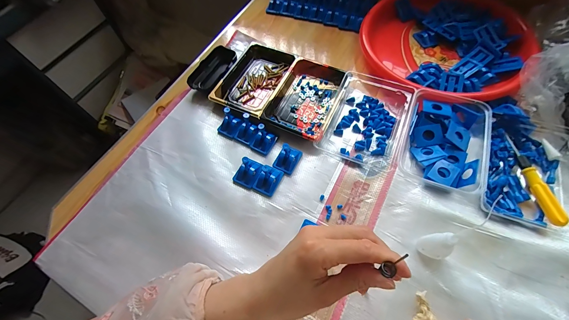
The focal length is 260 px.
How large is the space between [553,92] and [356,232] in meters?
0.425

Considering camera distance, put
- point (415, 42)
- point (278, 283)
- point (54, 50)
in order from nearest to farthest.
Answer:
point (278, 283), point (415, 42), point (54, 50)

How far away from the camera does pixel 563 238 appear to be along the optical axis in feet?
1.130

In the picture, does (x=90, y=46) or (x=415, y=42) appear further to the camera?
(x=90, y=46)

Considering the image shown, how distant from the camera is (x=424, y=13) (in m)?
0.565

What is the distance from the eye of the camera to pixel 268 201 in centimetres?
39.7

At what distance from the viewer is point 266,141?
0.433 metres

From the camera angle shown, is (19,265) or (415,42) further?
(19,265)

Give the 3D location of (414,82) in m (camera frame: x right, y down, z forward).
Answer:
(0.230, -0.136, 0.464)

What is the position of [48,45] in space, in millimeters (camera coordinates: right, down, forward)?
(-795, -386, 888)

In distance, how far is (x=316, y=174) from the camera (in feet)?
1.358

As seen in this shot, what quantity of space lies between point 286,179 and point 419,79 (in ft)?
0.968

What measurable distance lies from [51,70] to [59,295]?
0.935 meters

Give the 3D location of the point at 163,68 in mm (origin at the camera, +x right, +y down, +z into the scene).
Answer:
(-522, -393, 1131)

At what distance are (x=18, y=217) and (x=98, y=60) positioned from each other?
0.910m

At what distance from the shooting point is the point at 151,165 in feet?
1.432

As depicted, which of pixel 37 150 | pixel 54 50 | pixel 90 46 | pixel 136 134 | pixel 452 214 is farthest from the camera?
pixel 37 150

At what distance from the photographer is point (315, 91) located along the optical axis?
492 mm

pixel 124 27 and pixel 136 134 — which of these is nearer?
pixel 136 134

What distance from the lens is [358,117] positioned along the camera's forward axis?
1.507 feet

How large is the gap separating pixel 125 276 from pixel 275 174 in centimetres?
25.0

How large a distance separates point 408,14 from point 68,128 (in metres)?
1.353

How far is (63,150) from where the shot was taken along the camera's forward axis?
1.215 m
